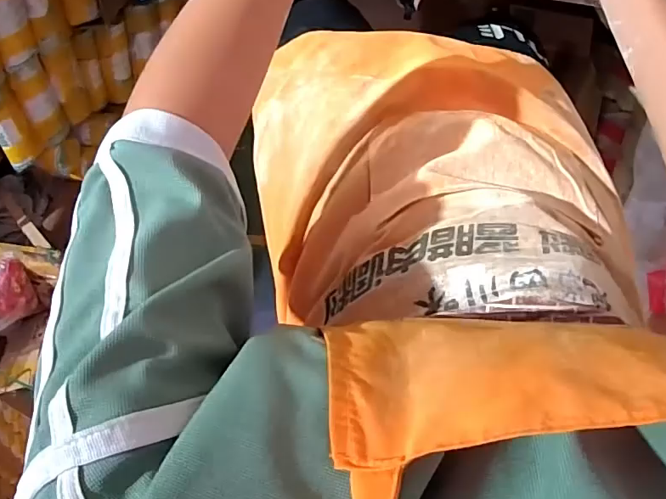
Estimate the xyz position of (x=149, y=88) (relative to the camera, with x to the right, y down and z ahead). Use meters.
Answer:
(-0.117, -0.096, 0.301)

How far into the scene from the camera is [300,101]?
52.9cm

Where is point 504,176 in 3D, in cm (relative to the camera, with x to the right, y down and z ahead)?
(14.7, -6.1, 42.9)

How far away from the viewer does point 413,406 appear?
0.205 meters

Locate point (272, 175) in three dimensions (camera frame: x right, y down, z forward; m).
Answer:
(-0.063, -0.074, 0.531)

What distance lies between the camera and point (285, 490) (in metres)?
0.175

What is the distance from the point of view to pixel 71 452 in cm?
17.1

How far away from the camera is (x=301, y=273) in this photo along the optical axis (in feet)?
1.487

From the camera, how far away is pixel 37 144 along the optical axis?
104.6cm

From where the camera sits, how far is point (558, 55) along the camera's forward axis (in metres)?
0.938

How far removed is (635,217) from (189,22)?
0.836 meters

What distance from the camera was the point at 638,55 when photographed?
316mm

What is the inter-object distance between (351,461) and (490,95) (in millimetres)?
413

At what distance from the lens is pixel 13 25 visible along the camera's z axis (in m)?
0.821

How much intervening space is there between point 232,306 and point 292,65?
0.360m

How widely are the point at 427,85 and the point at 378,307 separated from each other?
250 mm
